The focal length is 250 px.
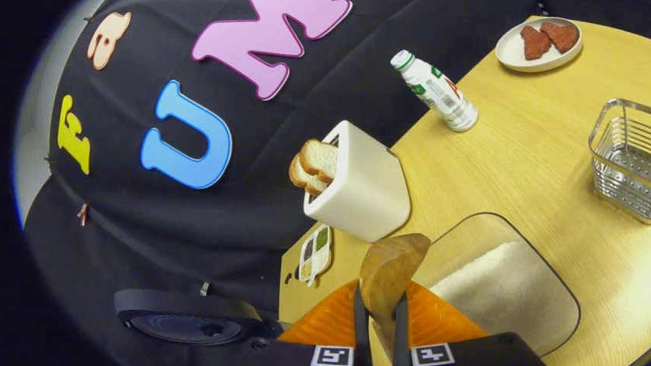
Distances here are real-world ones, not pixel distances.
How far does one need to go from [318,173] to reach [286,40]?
0.429m

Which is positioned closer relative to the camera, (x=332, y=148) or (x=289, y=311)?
(x=332, y=148)

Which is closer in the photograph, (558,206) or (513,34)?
(558,206)

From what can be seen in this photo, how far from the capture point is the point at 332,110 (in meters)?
0.647

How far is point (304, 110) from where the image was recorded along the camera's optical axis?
0.646m

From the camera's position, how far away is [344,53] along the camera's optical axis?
55.9 centimetres

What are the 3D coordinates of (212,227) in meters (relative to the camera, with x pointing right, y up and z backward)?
(-0.395, -0.172, -0.774)

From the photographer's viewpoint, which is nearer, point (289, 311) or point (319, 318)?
point (319, 318)

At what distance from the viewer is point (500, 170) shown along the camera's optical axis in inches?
11.63

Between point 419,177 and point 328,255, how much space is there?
0.281m

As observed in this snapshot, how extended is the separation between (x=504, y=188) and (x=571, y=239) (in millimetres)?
137

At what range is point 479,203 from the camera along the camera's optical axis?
1.005ft

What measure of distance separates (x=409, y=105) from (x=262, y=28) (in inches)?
18.99

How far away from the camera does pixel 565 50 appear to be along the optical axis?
0.675 ft

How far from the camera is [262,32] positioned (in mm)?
521

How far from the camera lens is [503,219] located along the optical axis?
25.3cm

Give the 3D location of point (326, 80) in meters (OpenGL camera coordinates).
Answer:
(-0.008, 0.303, -0.600)
